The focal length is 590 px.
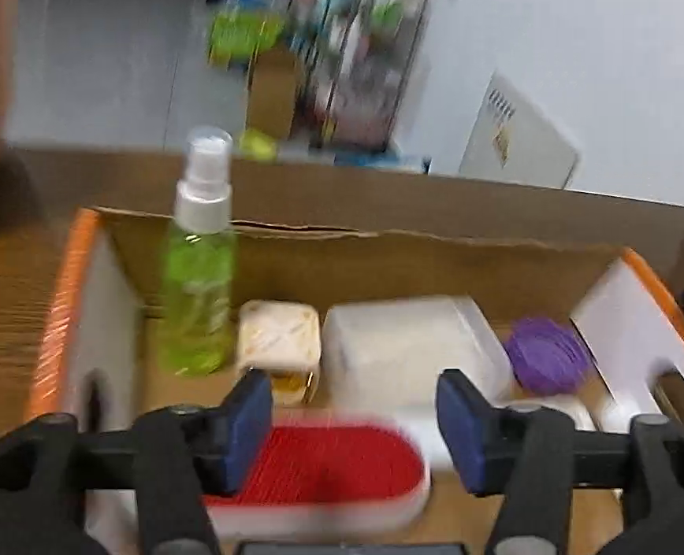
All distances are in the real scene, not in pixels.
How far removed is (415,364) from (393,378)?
0.014 metres

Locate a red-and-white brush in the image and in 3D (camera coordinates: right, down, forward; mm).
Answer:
(336, 473), at (-3, 82, 237)

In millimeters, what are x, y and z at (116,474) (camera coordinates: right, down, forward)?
(-39, 34, 93)

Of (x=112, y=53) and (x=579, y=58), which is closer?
(x=579, y=58)

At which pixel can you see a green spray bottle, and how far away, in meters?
[199,292], 0.262 meters

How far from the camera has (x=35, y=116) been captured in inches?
74.82

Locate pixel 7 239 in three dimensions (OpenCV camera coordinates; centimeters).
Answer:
(-21.6, -2.1, 33.6)

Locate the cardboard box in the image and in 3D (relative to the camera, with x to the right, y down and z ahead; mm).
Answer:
[359,241], at (9, -19, 313)

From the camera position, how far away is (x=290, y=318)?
0.294 m

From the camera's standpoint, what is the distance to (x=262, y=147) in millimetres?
1968

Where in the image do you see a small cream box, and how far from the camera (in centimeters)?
[278,335], 28.5 centimeters

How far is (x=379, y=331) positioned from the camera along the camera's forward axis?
0.964 ft

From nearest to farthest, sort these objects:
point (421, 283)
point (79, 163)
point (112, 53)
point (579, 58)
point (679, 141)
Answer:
point (421, 283)
point (79, 163)
point (679, 141)
point (579, 58)
point (112, 53)

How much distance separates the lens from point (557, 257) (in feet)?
1.153

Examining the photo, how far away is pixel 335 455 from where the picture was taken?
0.801ft

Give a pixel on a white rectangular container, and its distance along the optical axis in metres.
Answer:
(407,347), 0.292 metres

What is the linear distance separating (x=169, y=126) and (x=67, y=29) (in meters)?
1.186

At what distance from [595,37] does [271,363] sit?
1.079 meters

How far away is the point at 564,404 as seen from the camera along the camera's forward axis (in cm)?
30.5

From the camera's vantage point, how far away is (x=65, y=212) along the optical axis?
1.216ft

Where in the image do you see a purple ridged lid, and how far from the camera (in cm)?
(548, 355), 33.5 cm

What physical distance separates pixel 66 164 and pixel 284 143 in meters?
1.703
